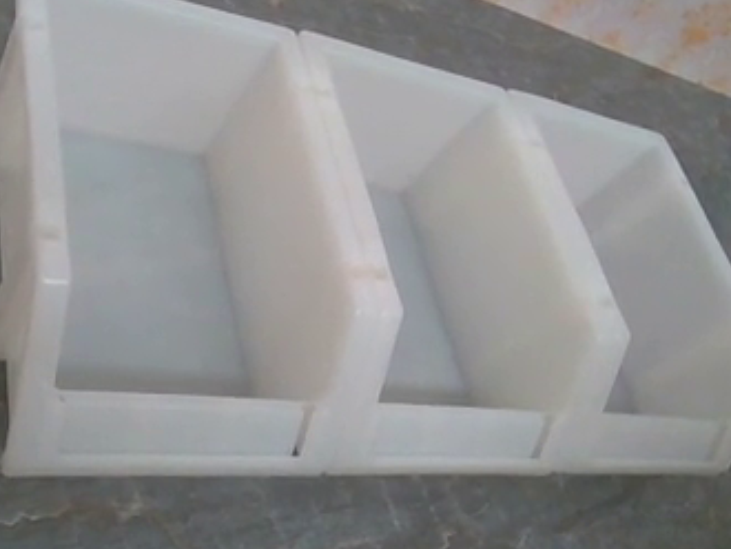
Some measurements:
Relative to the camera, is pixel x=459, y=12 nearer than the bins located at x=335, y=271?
No.

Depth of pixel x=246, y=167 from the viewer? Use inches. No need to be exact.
15 inches.

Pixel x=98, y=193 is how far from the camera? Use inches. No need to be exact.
14 inches.

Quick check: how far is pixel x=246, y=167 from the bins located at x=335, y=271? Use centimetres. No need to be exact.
9 centimetres.

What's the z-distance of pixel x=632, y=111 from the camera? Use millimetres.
716 millimetres.

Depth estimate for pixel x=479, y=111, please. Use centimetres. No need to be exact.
44 centimetres.

